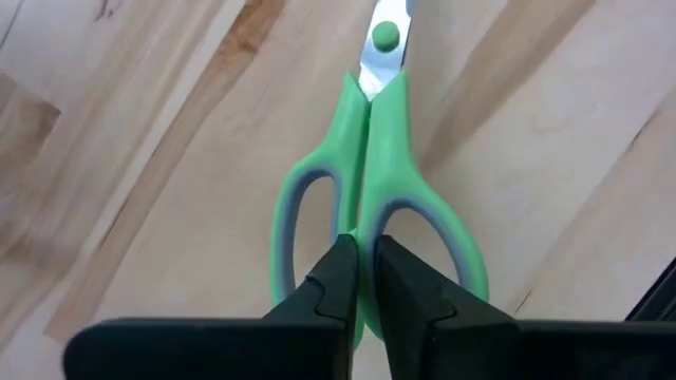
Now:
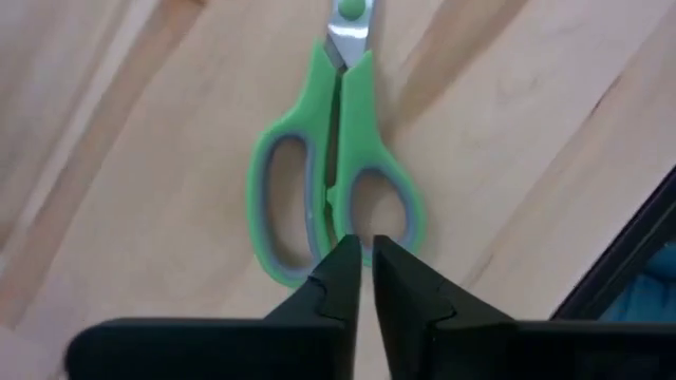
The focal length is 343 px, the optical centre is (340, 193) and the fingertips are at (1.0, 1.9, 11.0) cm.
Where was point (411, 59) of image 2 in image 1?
[447, 98]
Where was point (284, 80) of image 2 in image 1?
[324, 118]
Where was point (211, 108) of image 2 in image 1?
[258, 145]
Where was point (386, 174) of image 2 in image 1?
[418, 205]
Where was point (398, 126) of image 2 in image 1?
[435, 162]
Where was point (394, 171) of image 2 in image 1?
[427, 201]
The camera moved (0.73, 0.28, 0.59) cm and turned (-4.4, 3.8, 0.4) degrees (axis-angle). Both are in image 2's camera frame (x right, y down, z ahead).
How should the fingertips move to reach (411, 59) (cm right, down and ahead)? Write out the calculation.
In image 1: (447, 98)
Lens distortion: small
Corrected for the turn = (447, 98) rotated by (4.4, -3.8, -0.4) degrees = (424, 70)
Disparity in x = 424 - 411 = 13 px
Pixels from centre = 424 - 340 = 84 px
Depth = (focal length · move right - pixels from centre · move ahead) / disparity = (343 · 0.73 - 84 · 0.59) / 13 = (250.39 - 49.56) / 13 = 200.83 / 13 = 15.4 cm
Right of the camera = (x - centre x) · depth / focal length = (411 - 340) · 15.4 / 343 = 3.2 cm
Down from the camera = (y - centre y) · depth / focal length = (59 - 193) · 15.4 / 343 = -6.0 cm
Offset = (right, down, depth) - fingertips = (3.2, -6.0, 15.4) - (1.0, 1.9, 11.0) = (2.2, -7.9, 4.4) cm
Is that point where the fingertips would close? no
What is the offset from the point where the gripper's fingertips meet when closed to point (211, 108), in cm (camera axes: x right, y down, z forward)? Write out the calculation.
In image 1: (258, 145)
Lens distortion: small
Corrected for the turn = (258, 145) rotated by (4.4, -3.8, -0.4) degrees = (232, 117)
Disparity in x = 232 - 211 = 21 px
Pixels from centre = 232 - 340 = -108 px
Depth = (focal length · move right - pixels from centre · move ahead) / disparity = (343 · 0.73 - (-108) · 0.59) / 21 = (250.39 - (-63.72)) / 21 = 314.11 / 21 = 15.0 cm
Right of the camera = (x - centre x) · depth / focal length = (211 - 340) · 15.0 / 343 = -5.6 cm
Down from the camera = (y - centre y) · depth / focal length = (108 - 193) · 15.0 / 343 = -3.7 cm
Offset = (right, down, depth) - fingertips = (-5.6, -3.7, 15.0) - (1.0, 1.9, 11.0) = (-6.6, -5.6, 4.0) cm
Is that point where the fingertips would close? no
